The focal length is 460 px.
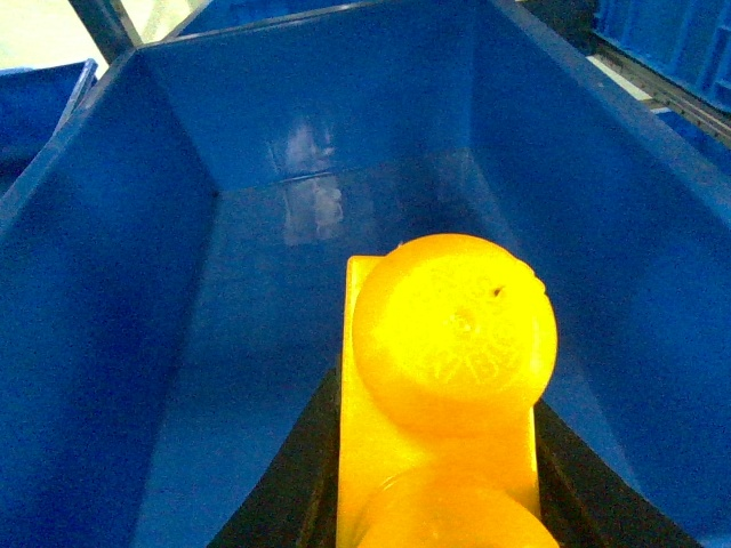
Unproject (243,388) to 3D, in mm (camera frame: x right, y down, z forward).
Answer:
(-108, 86, 375)

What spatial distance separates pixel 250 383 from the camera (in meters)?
0.378

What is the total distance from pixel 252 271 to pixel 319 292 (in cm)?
8.1

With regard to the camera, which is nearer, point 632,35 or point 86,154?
point 86,154

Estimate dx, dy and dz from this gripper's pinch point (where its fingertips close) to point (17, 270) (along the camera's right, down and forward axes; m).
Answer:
(-0.211, -0.030, 0.160)

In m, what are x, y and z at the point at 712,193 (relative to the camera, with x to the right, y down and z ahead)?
(0.138, -0.037, 0.191)

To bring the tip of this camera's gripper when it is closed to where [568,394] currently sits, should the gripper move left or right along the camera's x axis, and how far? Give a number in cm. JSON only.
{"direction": "right", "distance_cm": 12.2}

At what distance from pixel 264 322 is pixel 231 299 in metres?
0.050

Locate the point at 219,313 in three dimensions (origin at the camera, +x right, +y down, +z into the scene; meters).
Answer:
(-0.147, 0.029, 0.436)

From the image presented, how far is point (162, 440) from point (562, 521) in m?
0.353

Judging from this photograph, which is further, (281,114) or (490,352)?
(281,114)

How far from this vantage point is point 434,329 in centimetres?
6.3

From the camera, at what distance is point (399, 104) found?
512mm

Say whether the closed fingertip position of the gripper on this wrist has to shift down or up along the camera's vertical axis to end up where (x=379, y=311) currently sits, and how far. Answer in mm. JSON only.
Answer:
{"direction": "up", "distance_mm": 19}

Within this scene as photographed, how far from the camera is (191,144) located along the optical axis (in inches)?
20.26

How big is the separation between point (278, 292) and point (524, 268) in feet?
1.284

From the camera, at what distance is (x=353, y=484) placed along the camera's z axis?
0.069 meters

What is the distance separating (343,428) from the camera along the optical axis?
7.1cm

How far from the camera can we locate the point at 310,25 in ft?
1.481

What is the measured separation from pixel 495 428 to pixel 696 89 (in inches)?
28.58

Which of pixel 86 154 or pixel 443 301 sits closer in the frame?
pixel 443 301

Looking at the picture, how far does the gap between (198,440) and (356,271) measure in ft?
1.052

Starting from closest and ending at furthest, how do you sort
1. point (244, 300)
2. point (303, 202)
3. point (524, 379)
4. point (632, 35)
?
point (524, 379)
point (244, 300)
point (303, 202)
point (632, 35)

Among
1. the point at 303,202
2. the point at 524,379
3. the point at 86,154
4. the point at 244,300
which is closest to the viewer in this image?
the point at 524,379

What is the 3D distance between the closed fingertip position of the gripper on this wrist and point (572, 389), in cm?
25.5

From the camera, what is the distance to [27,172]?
0.995ft

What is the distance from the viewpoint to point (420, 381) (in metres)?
0.063
